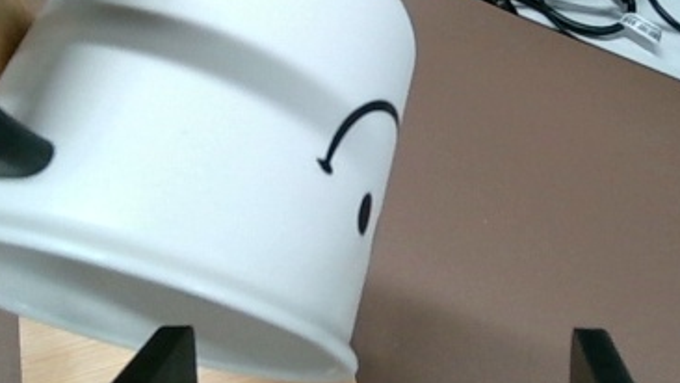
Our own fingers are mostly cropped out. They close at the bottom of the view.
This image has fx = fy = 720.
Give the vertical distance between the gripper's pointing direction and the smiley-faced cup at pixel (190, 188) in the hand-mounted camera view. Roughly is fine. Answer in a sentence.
Go 2 inches up.

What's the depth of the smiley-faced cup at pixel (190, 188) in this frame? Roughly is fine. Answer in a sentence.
The smiley-faced cup at pixel (190, 188) sits about 5 inches away.

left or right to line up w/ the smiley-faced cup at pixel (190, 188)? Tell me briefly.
Should be left.

